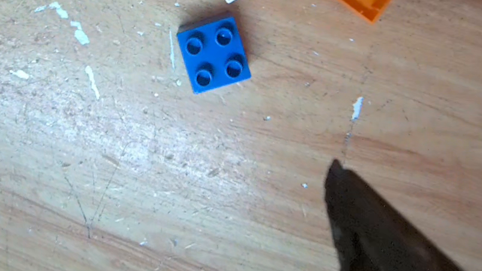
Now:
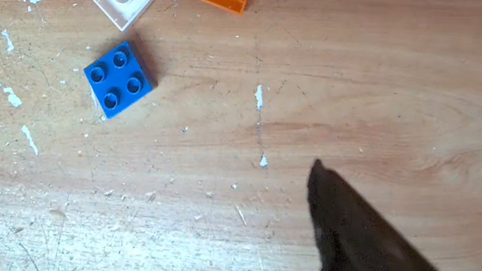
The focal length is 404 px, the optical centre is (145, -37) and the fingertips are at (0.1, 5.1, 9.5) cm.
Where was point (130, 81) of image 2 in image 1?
[230, 64]
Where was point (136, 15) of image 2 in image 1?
out of view
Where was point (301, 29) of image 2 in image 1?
[425, 52]
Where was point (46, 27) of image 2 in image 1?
out of view
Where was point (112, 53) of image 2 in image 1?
[215, 27]
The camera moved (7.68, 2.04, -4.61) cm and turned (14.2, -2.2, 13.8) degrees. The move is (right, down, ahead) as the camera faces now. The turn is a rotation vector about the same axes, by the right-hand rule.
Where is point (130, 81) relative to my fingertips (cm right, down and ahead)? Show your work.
Same point in image 1: (230, 64)
Lens distortion: small
Corrected for the turn = (230, 64) rotated by (-14.2, 2.2, -13.8) degrees = (292, 152)
Disparity in x = 292 − 130 = 162 px
Pixels from centre = 292 − 145 = 147 px
Depth = (focal length × move right − pixels from centre × move ahead) / disparity = (404 × 7.68 − 147 × (-4.61)) / 162 = (3102.72 − (-677.67)) / 162 = 3780.39 / 162 = 23.3 cm
Right of the camera ≈ -0.9 cm
Down from the camera ≈ 6.4 cm
From the fingertips = (right, down, depth) − fingertips = (-0.9, 6.4, 23.3) − (0.1, 5.1, 9.5) = (-1.0, 1.3, 13.8) cm
Between the fingers? no
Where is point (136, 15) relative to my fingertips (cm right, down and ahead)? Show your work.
Same point in image 1: out of view, so can't triangulate
Depth by eye ≈ 25.1 cm
Right of the camera ≈ -0.6 cm
Down from the camera ≈ 3.0 cm
From the fingertips = (right, down, depth) − fingertips = (-0.6, 3.0, 25.1) − (0.1, 5.1, 9.5) = (-0.7, -2.1, 15.6) cm
Between the fingers? no
